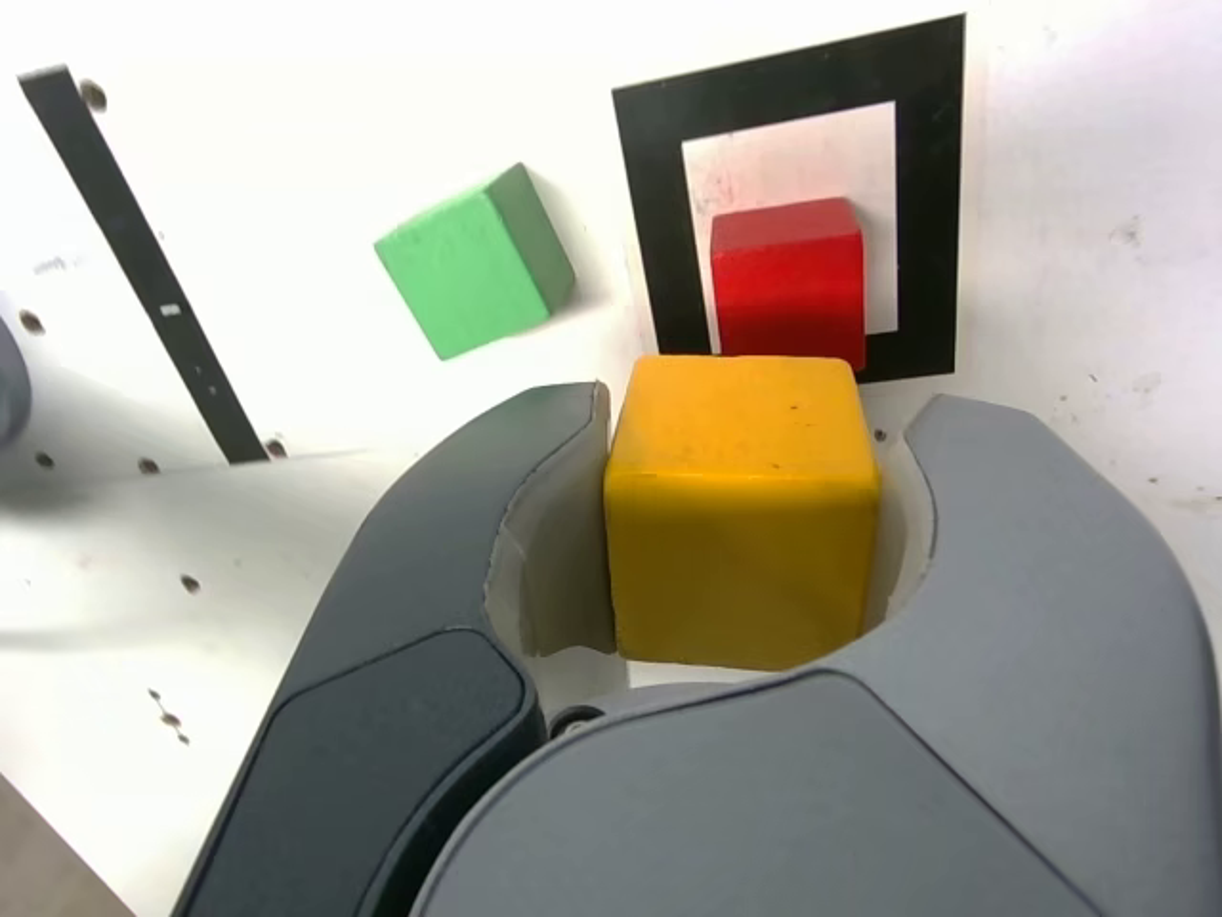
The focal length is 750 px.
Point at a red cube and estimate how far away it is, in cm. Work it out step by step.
Position in the image: (787, 262)
Endpoints: (715, 283), (863, 283)
Span in the image = 863 - 715 = 148 px
Real span: about 4.0 cm
Distance = focal length * real span / span in the image = 750 * 4.0 / 148 = 20.3 cm
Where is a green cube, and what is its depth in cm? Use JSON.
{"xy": [478, 266], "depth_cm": 21.2}
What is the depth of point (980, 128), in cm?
21.2
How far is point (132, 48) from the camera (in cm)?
23.2
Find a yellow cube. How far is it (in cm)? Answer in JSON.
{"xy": [739, 488], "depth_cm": 10.4}
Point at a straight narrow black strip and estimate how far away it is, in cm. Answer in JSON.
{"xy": [52, 96], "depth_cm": 24.3}
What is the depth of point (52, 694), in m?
0.424
